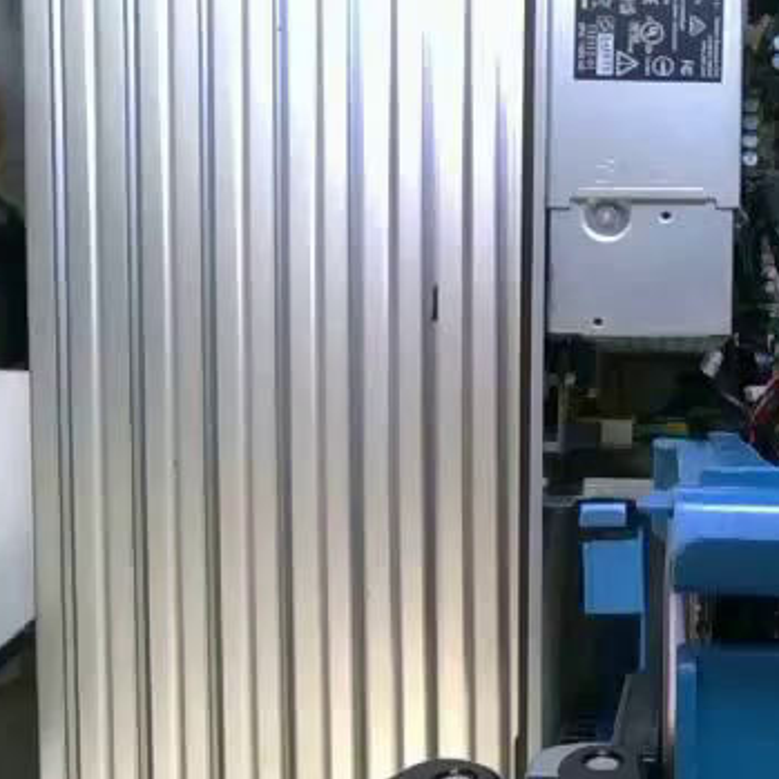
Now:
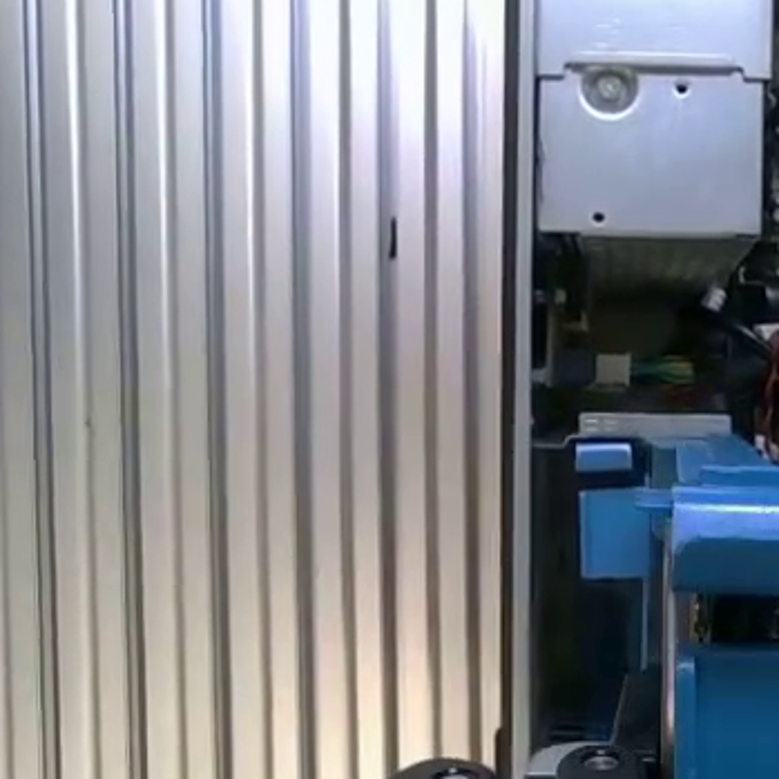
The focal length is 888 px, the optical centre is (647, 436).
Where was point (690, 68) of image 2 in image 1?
[672, 199]
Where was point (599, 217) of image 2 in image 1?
[598, 321]
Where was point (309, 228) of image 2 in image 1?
[362, 297]
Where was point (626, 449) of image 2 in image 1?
[621, 509]
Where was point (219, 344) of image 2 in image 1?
[287, 398]
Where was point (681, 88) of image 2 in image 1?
[666, 215]
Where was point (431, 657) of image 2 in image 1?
[467, 669]
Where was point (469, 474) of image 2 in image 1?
[500, 510]
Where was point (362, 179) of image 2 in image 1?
[408, 254]
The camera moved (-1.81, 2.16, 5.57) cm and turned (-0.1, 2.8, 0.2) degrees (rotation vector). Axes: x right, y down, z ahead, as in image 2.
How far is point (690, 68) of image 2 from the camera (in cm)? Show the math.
Same point in image 1: (672, 199)
Lens distortion: small
Without the rotation = (672, 199) rotated by (0.1, -2.8, -0.2) degrees = (628, 197)
Disparity in y = 197 - 68 = 129 px
Pixels from centre = 197 - 436 = -239 px
Depth = (focal length * move down - pixels from centre * move ahead) / disparity = (888 * 2.16 - (-239) * 5.57) / 129 = (1918.08 - (-1331.23)) / 129 = 3249.31 / 129 = 25.2 cm
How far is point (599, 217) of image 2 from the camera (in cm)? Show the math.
Same point in image 1: (598, 321)
Lens distortion: small
Without the rotation = (598, 321) rotated by (0.1, -2.8, -0.2) degrees = (554, 319)
Disparity in y = 319 - 217 = 102 px
Pixels from centre = 319 - 436 = -117 px
Depth = (focal length * move down - pixels from centre * move ahead) / disparity = (888 * 2.16 - (-117) * 5.57) / 102 = (1918.08 - (-651.69)) / 102 = 2569.77 / 102 = 25.2 cm
